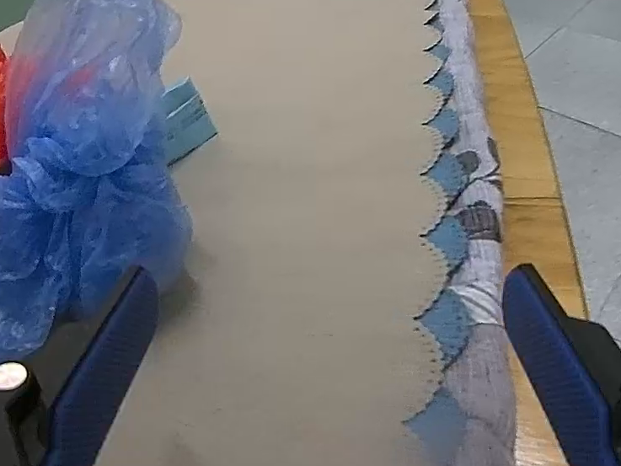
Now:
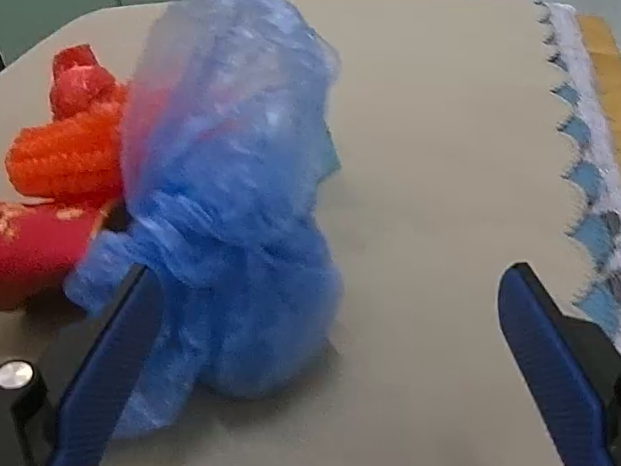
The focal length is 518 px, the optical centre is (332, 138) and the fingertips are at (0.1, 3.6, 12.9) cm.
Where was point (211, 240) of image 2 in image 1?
[68, 173]
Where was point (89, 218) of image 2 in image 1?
out of view
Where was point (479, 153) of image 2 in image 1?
[345, 111]
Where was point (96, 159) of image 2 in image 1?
out of view
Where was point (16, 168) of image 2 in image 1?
out of view
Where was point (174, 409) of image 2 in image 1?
[43, 333]
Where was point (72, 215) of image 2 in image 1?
out of view
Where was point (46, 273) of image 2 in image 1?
out of view
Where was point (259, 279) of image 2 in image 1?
[109, 208]
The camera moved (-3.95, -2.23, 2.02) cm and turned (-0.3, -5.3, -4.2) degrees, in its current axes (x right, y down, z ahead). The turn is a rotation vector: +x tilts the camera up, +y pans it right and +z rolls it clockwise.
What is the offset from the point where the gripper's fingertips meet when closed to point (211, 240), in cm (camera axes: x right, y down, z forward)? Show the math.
In image 1: (68, 173)
Lens distortion: too large to triangulate
Estimated depth ≈ 13.8 cm
Right of the camera = (x - centre x) × depth / focal length = (211 - 332) × 13.8 / 518 = -3.2 cm
Down from the camera = (y - centre y) × depth / focal length = (240 - 138) × 13.8 / 518 = 2.7 cm
From the fingertips = (right, down, depth) - fingertips = (-3.2, 2.7, 13.8) - (0.1, 3.6, 12.9) = (-3.3, -0.9, 0.9) cm
Is that point where the fingertips would close? maybe
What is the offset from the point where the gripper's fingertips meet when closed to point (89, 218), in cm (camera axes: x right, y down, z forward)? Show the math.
In image 1: out of view, so can't triangulate
Estimated depth ≈ 16.1 cm
Right of the camera ≈ -8.3 cm
Down from the camera ≈ 2.7 cm
From the fingertips = (right, down, depth) - fingertips = (-8.3, 2.7, 16.1) - (0.1, 3.6, 12.9) = (-8.4, -0.9, 3.2) cm
Is that point where the fingertips would close? no
